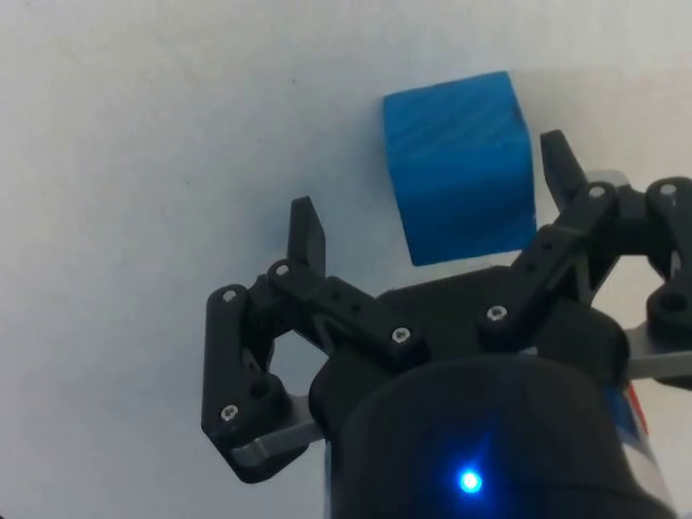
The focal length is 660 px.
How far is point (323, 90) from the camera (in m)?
0.262
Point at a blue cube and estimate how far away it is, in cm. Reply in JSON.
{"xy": [457, 143], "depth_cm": 22.6}
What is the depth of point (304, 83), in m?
0.261
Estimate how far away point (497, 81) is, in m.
0.249
